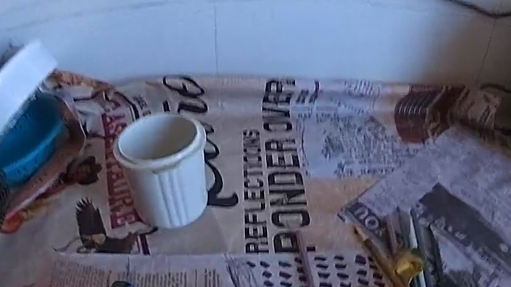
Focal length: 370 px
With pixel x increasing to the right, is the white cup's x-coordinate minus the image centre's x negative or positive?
negative

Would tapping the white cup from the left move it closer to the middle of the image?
yes

